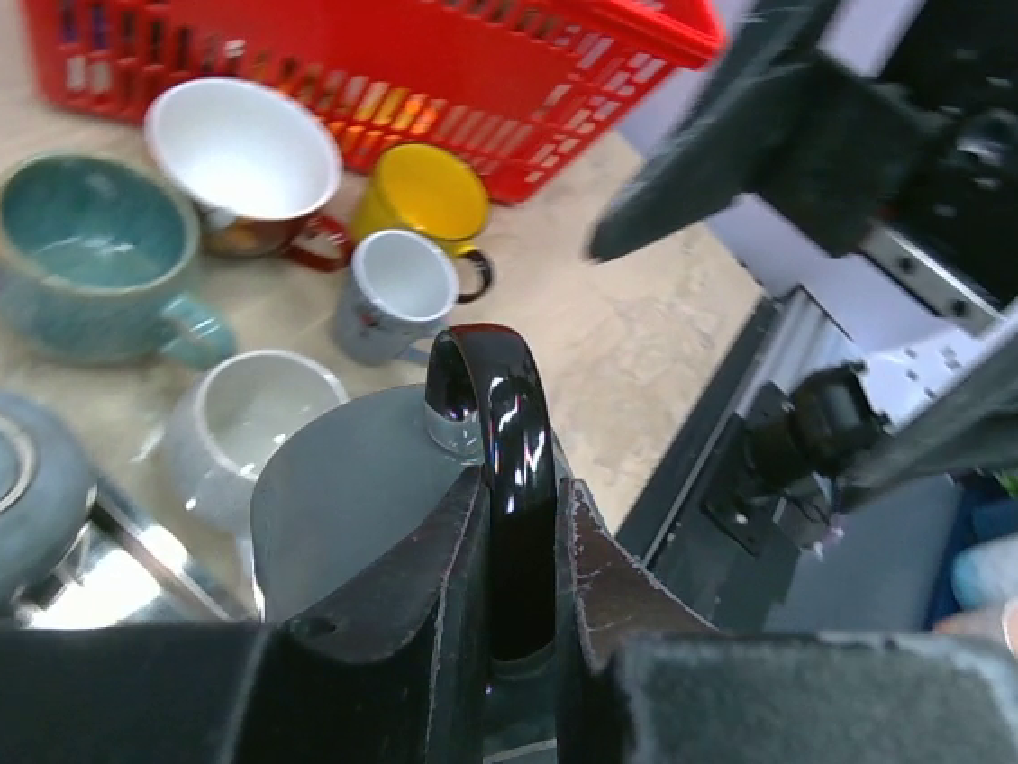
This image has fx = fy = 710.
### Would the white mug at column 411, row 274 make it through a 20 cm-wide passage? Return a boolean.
true

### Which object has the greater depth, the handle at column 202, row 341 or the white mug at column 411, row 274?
the white mug

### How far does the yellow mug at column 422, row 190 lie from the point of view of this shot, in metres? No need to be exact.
0.51 m

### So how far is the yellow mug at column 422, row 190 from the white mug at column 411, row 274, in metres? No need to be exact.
0.07 m

